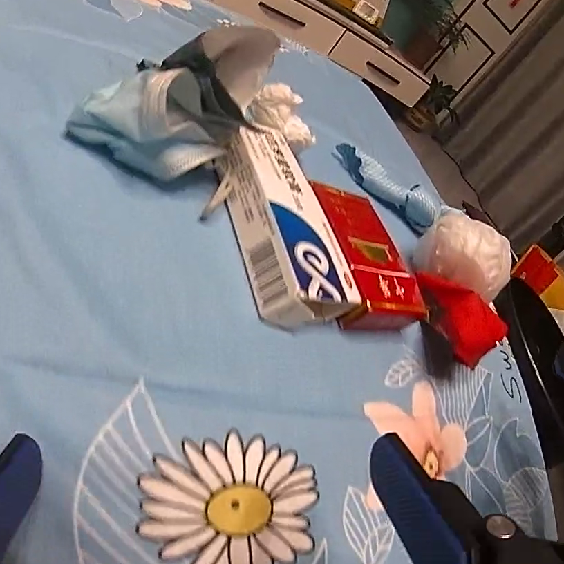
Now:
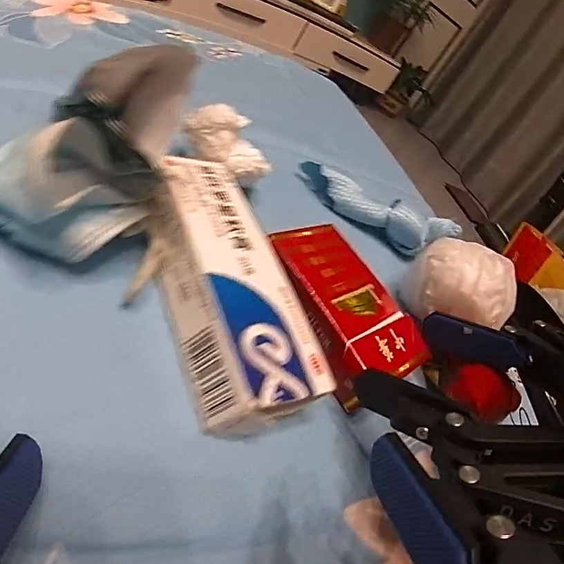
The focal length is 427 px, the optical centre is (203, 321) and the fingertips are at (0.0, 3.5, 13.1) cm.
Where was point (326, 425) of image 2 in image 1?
[353, 337]
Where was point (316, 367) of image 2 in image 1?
[347, 282]
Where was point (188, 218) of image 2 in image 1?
[255, 162]
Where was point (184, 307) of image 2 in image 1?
[248, 226]
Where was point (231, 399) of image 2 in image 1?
[284, 291]
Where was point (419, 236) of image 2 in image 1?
[432, 216]
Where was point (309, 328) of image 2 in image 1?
[343, 256]
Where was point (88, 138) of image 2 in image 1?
[191, 86]
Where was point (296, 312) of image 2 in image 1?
[333, 241]
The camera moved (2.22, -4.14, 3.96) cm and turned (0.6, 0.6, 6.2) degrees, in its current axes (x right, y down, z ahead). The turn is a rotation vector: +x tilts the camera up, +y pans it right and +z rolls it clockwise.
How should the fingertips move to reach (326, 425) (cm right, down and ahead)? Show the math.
In image 1: (353, 337)
Lens distortion: small
Corrected for the turn = (353, 337) rotated by (-0.6, -0.6, -6.2) degrees = (349, 325)
Shift in y = 325 - 425 = -100 px
Pixels from centre = 325 - 321 = 4 px
Depth = (focal length * move down - pixels from centre * move ahead) / shift = (427 * (-4.14) - 4 * 3.96) / (-100) = (-1767.78 - 15.84) / (-100) = -1783.62 / (-100) = 17.8 cm
Right of the camera ≈ 5.4 cm
Down from the camera ≈ 4.6 cm
From the fingertips = (right, down, depth) - fingertips = (5.4, 4.6, 17.8) - (0.0, 3.5, 13.1) = (5.4, 1.1, 4.7) cm
Would closing now pinch that exact spot? no
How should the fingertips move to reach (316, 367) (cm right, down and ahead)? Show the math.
In image 1: (347, 282)
Lens distortion: small
Corrected for the turn = (347, 282) rotated by (-0.6, -0.6, -6.2) degrees = (337, 272)
Shift in y = 272 - 367 = -95 px
Pixels from centre = 272 - 321 = -49 px
Depth = (focal length * move down - pixels from centre * move ahead) / shift = (427 * (-4.14) - (-49) * 3.96) / (-95) = (-1767.78 - (-194.04)) / (-95) = -1573.74 / (-95) = 16.6 cm
Right of the camera = (x - centre x) * depth / focal length = (316 - 203) * 16.6 / 427 = 4.4 cm
Down from the camera = (y - centre y) * depth / focal length = (367 - 321) * 16.6 / 427 = 1.8 cm
From the fingertips = (right, down, depth) - fingertips = (4.4, 1.8, 16.6) - (0.0, 3.5, 13.1) = (4.4, -1.7, 3.5) cm
Would closing now pinch that exact spot? no
